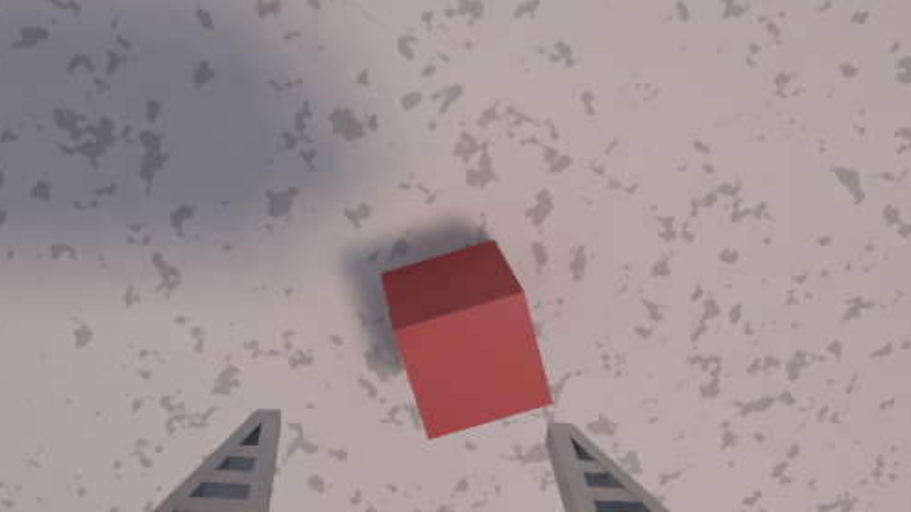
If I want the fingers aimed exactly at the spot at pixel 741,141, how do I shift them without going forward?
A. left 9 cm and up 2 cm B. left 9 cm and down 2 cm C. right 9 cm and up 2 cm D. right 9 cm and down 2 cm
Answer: C
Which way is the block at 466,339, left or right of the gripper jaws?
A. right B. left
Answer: A
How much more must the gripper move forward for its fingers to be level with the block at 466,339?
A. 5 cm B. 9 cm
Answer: A
